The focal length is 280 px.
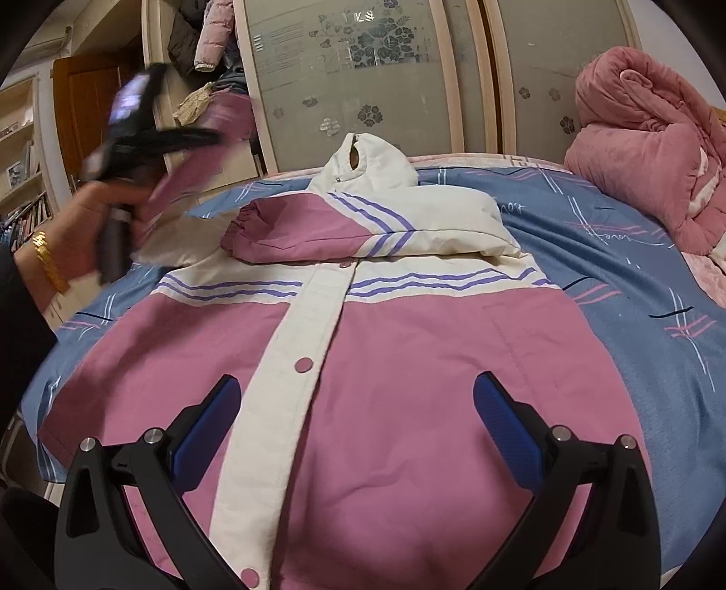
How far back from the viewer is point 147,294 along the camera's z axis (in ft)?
1.191

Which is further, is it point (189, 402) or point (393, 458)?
point (189, 402)

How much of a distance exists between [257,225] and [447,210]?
27.8 cm

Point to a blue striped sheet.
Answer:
(635,295)

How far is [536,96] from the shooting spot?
71.0 cm

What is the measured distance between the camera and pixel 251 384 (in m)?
0.196

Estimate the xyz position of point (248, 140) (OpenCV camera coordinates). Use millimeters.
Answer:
(-506, -715, 1063)

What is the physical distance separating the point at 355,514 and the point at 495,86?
49.01 inches

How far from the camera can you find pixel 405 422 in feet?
0.508

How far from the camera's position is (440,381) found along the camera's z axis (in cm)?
17.4

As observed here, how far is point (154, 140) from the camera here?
0.532 feet

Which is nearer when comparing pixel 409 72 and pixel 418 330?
pixel 418 330

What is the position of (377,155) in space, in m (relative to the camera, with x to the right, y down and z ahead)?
(0.041, -0.311, 0.564)

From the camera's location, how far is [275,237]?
0.390 metres

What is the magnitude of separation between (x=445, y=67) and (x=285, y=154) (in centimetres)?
74.2

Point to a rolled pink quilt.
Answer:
(645,154)

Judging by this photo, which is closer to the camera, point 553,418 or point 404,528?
point 404,528

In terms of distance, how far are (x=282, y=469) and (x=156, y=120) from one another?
1583 millimetres

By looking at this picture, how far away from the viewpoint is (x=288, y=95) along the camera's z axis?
885 mm
